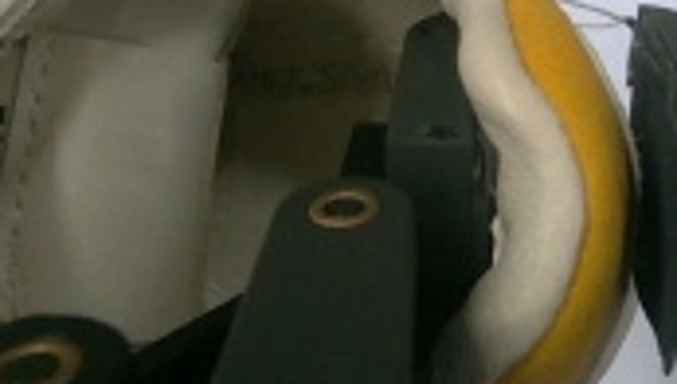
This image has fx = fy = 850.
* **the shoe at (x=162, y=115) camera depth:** 9.5 centimetres
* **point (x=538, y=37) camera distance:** 8.3 centimetres
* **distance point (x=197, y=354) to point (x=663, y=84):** 5.2 centimetres
